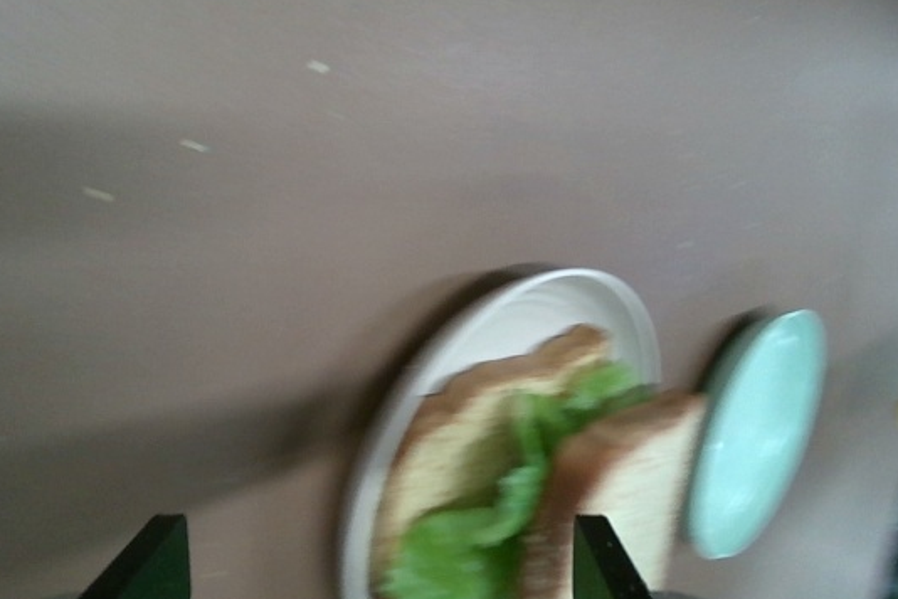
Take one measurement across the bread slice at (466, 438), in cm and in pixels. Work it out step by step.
Physical span: about 12.5 cm
Edge pixels: (371, 556), (545, 341)
Span in the image = sqrt((545 - 371)^2 + (556 - 341)^2) = 277 px
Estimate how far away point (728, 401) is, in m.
0.451
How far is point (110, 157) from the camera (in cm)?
17.5
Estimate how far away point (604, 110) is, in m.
0.318
